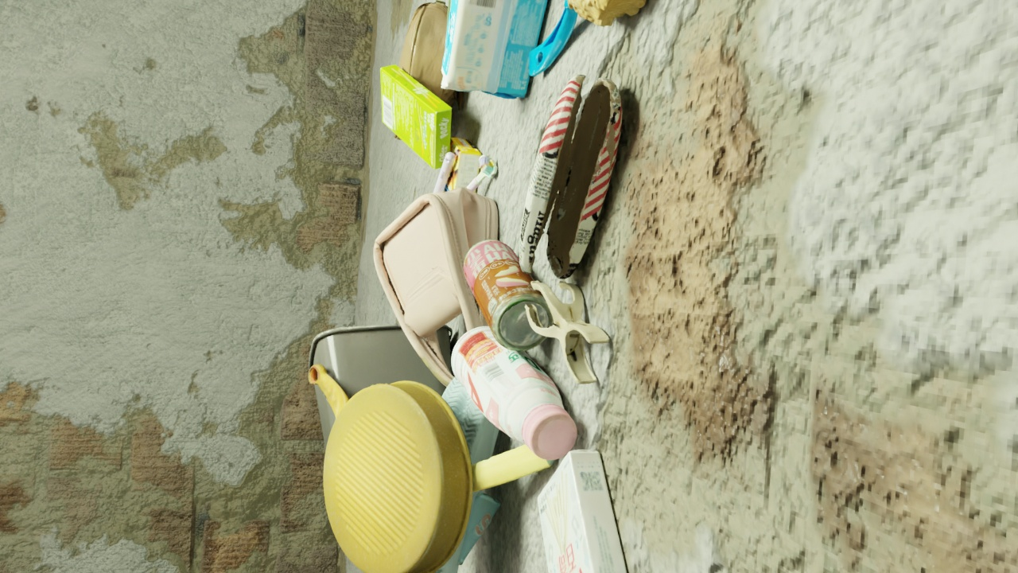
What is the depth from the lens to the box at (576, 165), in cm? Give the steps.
Edges: (605, 78), (555, 276)
True span across the line of sight ≈ 15.7 cm
Span in pixels = √((605 - 555)² + (276 - 78)²) = 204 px
Focal length ≈ 730 px
Distance from the camera = focal length · true span / span in pixels = 730 · 15.7 / 204 = 56.2 cm
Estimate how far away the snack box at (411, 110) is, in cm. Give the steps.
Edges: (379, 78), (450, 143)
True span across the line of sight ≈ 13.2 cm
Span in pixels = √((450 - 379)² + (143 - 78)²) = 96 px
Distance from the camera = focal length · true span / span in pixels = 730 · 13.2 / 96 = 100.4 cm
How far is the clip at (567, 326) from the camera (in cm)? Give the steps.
Edges: (526, 305), (593, 382)
True span across the line of sight ≈ 8.0 cm
Span in pixels = √((593 - 526)² + (382 - 305)²) = 102 px
Distance from the camera = focal length · true span / span in pixels = 730 · 8.0 / 102 = 57.3 cm
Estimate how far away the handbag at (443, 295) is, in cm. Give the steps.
Edges: (471, 190), (439, 381)
True span across the line of sight ≈ 23.3 cm
Span in pixels = √((471 - 439)² + (381 - 190)²) = 194 px
Distance from the camera = focal length · true span / span in pixels = 730 · 23.3 / 194 = 87.7 cm
